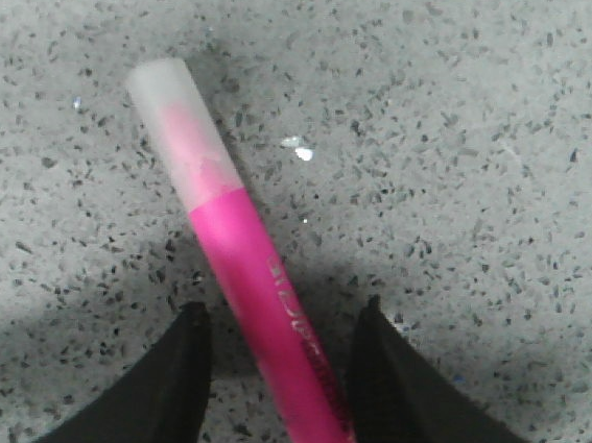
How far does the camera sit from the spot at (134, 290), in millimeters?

127 mm.

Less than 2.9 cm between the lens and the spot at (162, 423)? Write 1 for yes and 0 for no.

0

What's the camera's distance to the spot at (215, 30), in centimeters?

13.0 cm.

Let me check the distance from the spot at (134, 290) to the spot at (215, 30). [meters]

0.069 m.

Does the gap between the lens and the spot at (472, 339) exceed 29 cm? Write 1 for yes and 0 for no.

0

